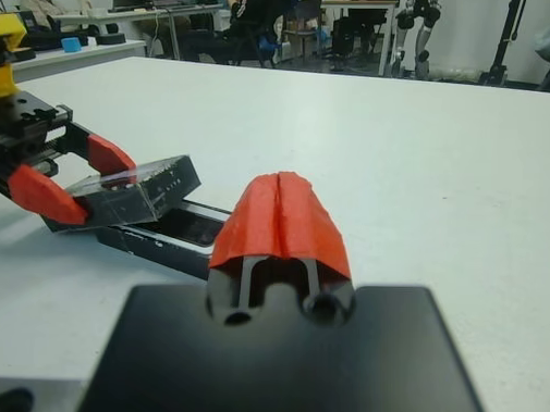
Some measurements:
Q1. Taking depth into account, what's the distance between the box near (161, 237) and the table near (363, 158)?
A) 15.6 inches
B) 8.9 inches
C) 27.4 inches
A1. B) 8.9 inches

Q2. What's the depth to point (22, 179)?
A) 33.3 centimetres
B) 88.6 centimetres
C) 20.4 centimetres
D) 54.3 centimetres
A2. C) 20.4 centimetres

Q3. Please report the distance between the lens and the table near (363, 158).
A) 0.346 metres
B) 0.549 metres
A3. A) 0.346 metres

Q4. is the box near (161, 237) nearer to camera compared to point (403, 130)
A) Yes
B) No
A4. A) Yes

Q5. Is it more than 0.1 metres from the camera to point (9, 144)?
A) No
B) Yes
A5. B) Yes

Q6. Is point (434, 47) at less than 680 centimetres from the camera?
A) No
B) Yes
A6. B) Yes

